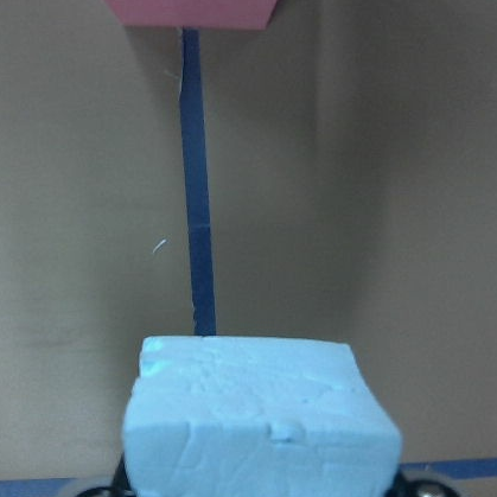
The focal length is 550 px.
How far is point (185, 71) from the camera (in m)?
0.229
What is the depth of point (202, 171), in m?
0.236
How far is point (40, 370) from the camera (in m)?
0.251
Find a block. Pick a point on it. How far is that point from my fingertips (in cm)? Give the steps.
Where the fingertips would meet: at (246, 442), depth ≈ 16.0 cm
Block: at (249, 432), depth ≈ 11.5 cm
Forward = object depth - fingertip depth = 11.5 - 16.0 = -4.5 cm
Right of the fingertips ≈ -0.3 cm
Down from the fingertips ≈ -1.8 cm
Total distance = √(forward² + right² + down²) = √((-4.5)² + (-0.3)² + (-1.8)²) = 4.9 cm
